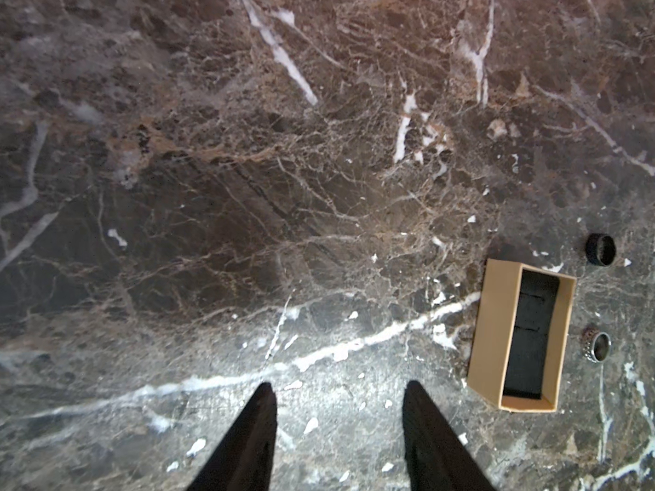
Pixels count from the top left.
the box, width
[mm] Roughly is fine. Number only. 54
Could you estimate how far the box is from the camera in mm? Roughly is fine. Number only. 186
